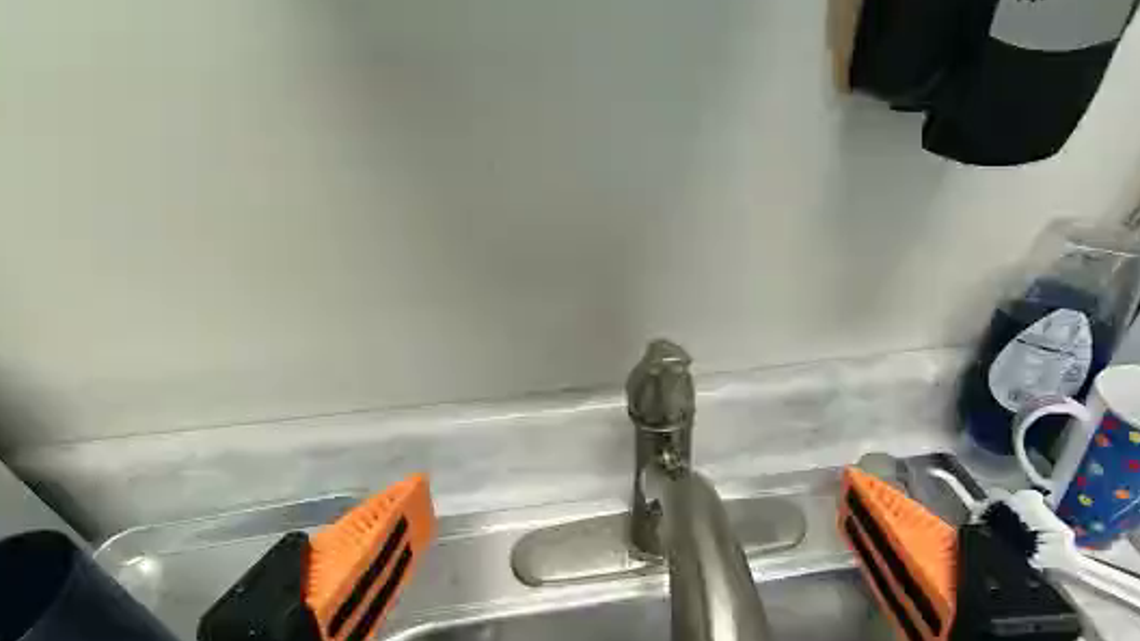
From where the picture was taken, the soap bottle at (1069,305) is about 40.5 centimetres away.
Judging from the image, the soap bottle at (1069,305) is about 21.9 centimetres long.
